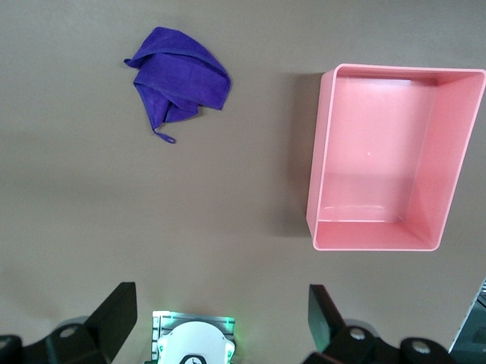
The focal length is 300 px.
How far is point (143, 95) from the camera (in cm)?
53.2
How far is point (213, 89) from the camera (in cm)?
52.6
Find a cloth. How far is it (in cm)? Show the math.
Location: (181, 77)
Edges: (146, 39), (197, 112)
Size in pixels = sqrt((197 - 146)**2 + (112 - 39)**2) = 89 px
Physical size ~ 14.6 cm
Depth = focal length * physical size / size in pixels = 300 * 14.6 / 89 = 49.2 cm
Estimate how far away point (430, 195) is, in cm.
57.1
